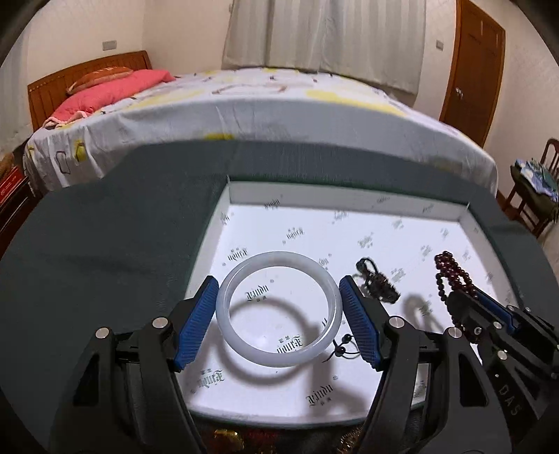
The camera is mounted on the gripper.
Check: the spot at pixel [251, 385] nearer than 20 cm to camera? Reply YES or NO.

YES

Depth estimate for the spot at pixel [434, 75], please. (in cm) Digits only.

121.6

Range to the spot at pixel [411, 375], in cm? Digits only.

4.5

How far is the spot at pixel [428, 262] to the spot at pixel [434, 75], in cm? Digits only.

215.4

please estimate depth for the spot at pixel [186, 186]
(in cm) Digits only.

26.6

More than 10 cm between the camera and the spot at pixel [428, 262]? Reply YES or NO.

YES

